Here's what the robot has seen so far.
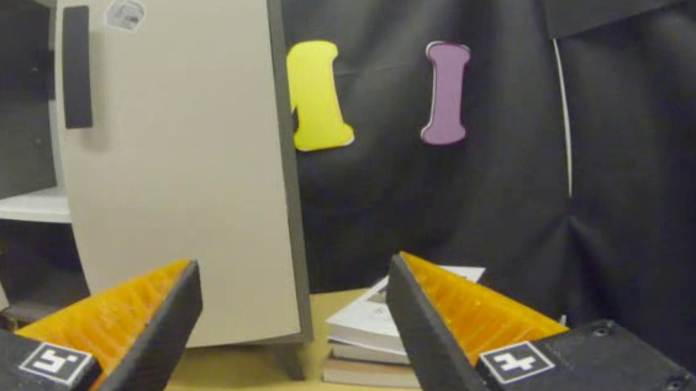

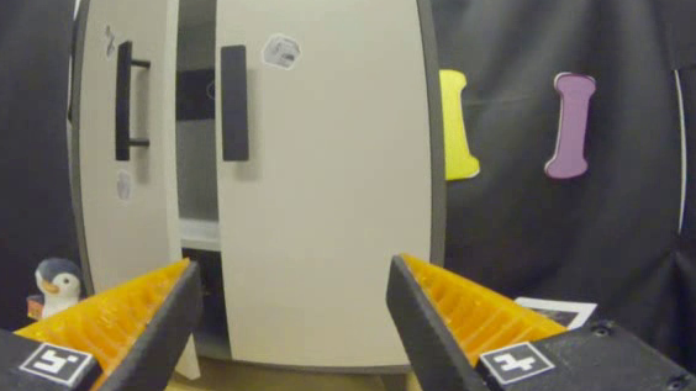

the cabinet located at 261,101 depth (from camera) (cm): 42.5
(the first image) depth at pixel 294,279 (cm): 49.2
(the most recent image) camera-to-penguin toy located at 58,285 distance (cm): 48.1
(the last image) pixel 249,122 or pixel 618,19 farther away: pixel 618,19
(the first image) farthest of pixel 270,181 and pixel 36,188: pixel 36,188
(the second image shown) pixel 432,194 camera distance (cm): 43.4
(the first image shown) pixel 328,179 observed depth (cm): 96.0
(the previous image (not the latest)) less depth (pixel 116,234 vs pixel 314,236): pixel 116,234
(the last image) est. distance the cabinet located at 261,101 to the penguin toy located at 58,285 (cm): 45.5
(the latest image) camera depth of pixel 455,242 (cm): 97.1
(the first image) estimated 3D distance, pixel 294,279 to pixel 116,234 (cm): 22.4
